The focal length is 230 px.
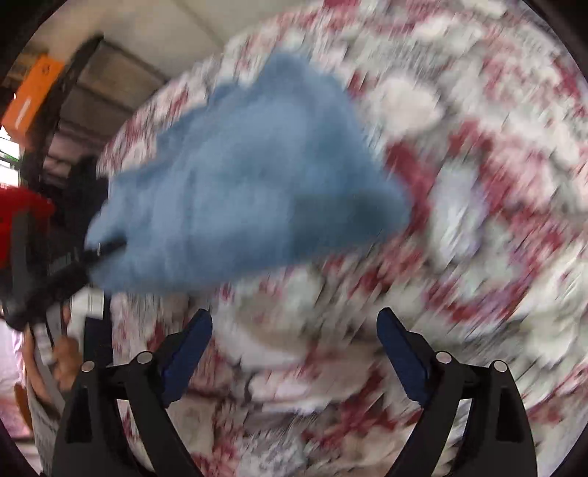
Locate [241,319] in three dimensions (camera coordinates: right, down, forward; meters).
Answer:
(-0.047, 0.062, 0.189)

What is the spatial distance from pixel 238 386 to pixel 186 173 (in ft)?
0.715

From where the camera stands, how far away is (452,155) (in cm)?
12.6

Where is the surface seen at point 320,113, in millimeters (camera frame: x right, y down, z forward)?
(19, -100, 144)

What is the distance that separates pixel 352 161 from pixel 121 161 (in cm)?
50.2

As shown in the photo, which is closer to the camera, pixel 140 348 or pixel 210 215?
pixel 210 215

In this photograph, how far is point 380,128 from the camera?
162 millimetres

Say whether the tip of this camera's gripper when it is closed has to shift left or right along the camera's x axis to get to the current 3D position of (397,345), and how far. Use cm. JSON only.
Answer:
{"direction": "right", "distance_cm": 4.4}

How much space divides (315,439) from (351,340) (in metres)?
0.077

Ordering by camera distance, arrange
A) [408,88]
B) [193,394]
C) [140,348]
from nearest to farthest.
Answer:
[408,88], [193,394], [140,348]

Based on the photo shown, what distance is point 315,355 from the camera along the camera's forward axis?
15.1 cm

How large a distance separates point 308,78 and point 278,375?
241 millimetres

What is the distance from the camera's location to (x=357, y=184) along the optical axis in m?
0.135

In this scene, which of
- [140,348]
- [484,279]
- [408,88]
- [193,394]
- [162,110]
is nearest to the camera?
[484,279]

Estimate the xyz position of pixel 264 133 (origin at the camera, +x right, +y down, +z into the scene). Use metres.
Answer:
(-0.026, -0.098, 0.172)

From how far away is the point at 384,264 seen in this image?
0.145 meters

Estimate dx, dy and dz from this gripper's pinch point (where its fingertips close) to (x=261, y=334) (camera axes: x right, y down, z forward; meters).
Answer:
(-0.029, 0.034, 0.045)

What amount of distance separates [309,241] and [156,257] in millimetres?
154

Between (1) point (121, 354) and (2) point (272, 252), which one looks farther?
(1) point (121, 354)

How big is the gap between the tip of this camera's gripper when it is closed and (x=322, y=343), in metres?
0.042

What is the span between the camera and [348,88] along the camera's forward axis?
179 mm

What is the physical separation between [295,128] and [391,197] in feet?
0.296

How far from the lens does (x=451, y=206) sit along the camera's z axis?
0.124 metres

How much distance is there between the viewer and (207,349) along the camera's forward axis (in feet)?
0.651

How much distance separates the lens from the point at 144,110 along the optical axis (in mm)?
348

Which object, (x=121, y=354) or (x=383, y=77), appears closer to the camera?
(x=383, y=77)

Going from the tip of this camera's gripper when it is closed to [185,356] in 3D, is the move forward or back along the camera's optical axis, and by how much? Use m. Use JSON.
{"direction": "back", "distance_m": 0.051}
